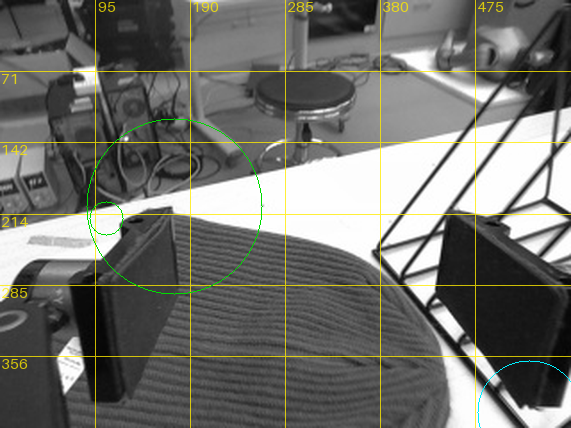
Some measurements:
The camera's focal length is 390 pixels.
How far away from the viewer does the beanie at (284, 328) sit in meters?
0.24 m.

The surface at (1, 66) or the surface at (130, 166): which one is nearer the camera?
The surface at (130, 166).

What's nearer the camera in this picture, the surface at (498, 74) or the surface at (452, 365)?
The surface at (452, 365).

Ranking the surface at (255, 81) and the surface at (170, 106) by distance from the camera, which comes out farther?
The surface at (255, 81).

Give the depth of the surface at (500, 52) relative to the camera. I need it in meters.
2.20 m.

